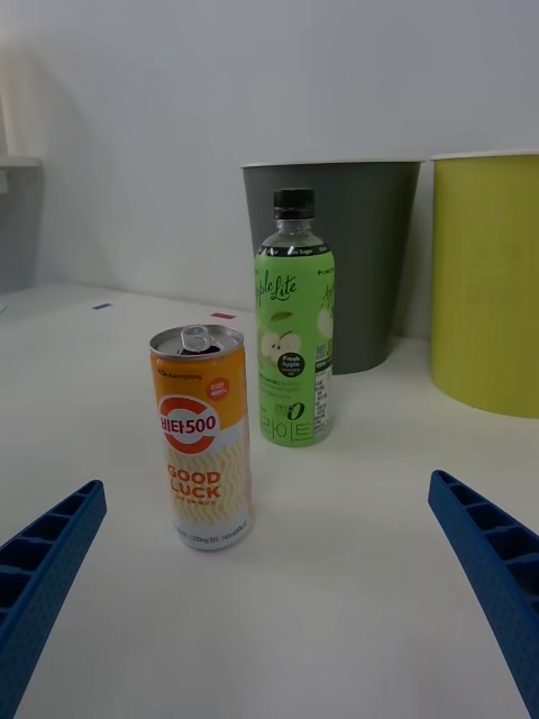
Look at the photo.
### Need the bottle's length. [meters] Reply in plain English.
That's around 0.204 m.

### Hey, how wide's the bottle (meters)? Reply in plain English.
I'd estimate 0.060 m.

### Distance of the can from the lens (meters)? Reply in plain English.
0.238 m from the camera.

